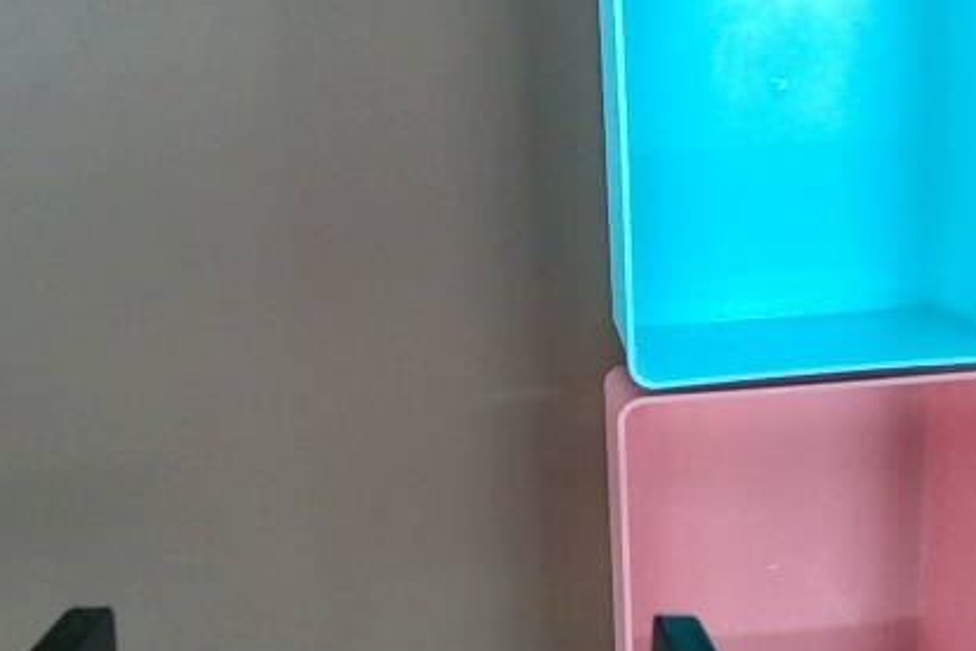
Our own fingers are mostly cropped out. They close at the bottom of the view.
| horizontal and vertical end effector correction for the blue bin at (616,64) | 100 mm to the right; 147 mm up. |
| gripper advance to level with the blue bin at (616,64) | 333 mm. |
